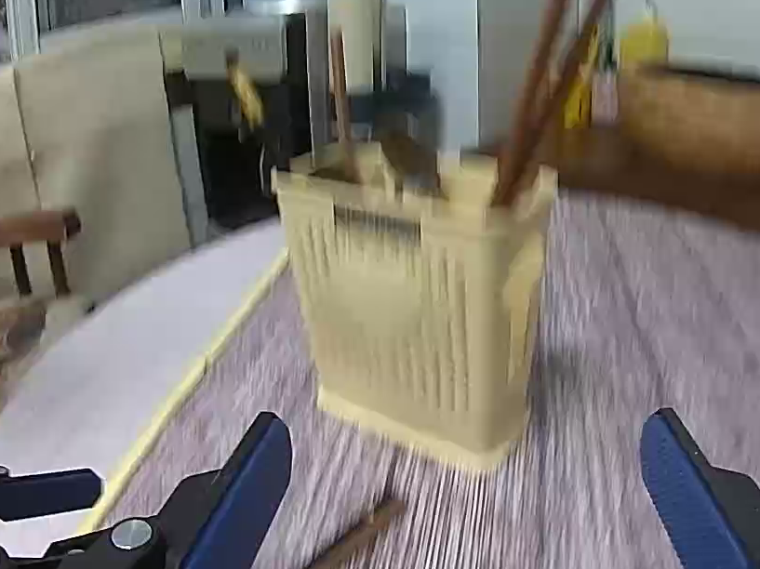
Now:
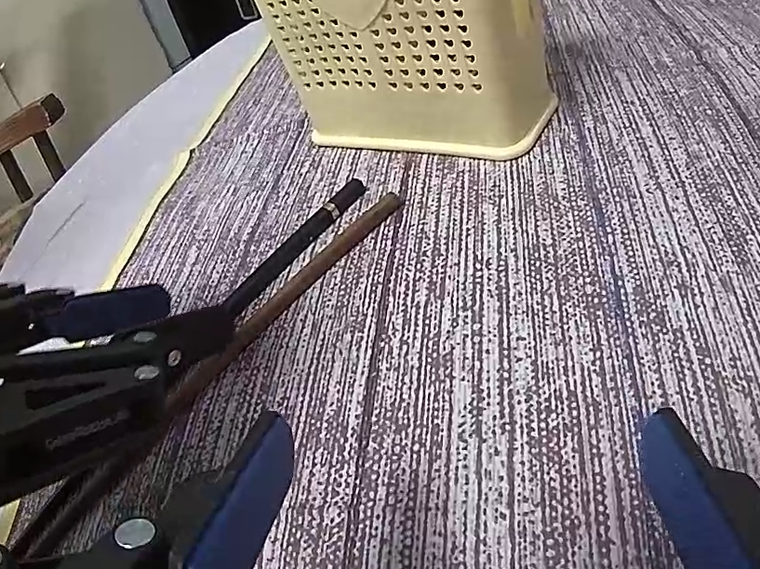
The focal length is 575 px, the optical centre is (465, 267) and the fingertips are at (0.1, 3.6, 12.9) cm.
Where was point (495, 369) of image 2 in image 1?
out of view
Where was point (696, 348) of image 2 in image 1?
out of view
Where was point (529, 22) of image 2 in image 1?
[520, 365]
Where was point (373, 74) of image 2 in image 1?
[383, 371]
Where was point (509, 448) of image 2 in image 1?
out of view
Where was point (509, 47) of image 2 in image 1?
[498, 393]
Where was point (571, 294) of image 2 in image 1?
out of view
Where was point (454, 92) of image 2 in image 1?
[446, 410]
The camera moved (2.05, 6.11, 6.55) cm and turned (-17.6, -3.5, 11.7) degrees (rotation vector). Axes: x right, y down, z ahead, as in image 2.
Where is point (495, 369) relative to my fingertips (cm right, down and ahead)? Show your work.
Same point in image 1: out of view, so can't triangulate
Depth by eye: about 18.1 cm
Right of the camera = (x - centre x) * depth / focal length = (495 - 465) * 18.1 / 575 = 0.9 cm
Down from the camera = (y - centre y) * depth / focal length = (369 - 267) * 18.1 / 575 = 3.2 cm
Offset = (right, down, depth) - fingertips = (0.9, 3.2, 18.1) - (0.1, 3.6, 12.9) = (0.8, -0.4, 5.2) cm
Between the fingers? no
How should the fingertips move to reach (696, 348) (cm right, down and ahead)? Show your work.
Same point in image 1: out of view, so can't triangulate
Depth by eye: about 16.9 cm
Right of the camera: about 7.2 cm
Down from the camera: about 2.6 cm
Offset = (right, down, depth) - fingertips = (7.2, 2.6, 16.9) - (0.1, 3.6, 12.9) = (7.1, -1.0, 4.0) cm
Between the fingers? no
